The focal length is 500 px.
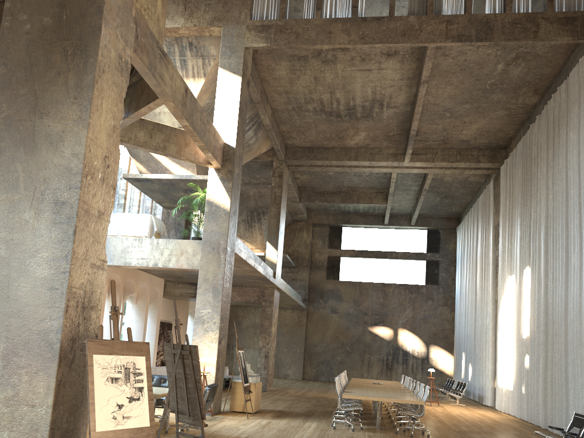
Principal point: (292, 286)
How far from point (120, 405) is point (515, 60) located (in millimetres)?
13091

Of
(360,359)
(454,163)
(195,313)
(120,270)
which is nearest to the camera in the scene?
(195,313)

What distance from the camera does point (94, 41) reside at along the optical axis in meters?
4.83

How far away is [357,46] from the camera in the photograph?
1185 cm

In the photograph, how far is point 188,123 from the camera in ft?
31.4

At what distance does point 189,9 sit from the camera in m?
12.6

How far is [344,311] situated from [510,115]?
1431 centimetres

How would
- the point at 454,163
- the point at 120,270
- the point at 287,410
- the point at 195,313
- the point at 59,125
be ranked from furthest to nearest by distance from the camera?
the point at 454,163
the point at 120,270
the point at 287,410
the point at 195,313
the point at 59,125

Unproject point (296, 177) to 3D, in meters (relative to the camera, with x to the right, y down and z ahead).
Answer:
(0.22, -4.96, 22.79)

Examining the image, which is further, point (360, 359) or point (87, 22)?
point (360, 359)

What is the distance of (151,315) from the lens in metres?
18.3

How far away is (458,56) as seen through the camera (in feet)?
42.4

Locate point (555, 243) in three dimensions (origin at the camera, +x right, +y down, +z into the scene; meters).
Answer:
(6.53, -1.06, 12.41)

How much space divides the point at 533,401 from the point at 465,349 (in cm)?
978

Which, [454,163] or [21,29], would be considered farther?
[454,163]

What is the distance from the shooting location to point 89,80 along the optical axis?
4784mm

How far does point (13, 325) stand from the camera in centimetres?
455

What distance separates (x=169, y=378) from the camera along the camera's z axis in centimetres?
670

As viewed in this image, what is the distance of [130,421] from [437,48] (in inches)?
472

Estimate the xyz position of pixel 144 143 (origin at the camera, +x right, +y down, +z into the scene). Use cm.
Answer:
(-322, -312, 1091)

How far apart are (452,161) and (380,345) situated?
11.8m

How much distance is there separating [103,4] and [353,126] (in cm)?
1332

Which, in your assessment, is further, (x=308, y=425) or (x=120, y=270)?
(x=120, y=270)
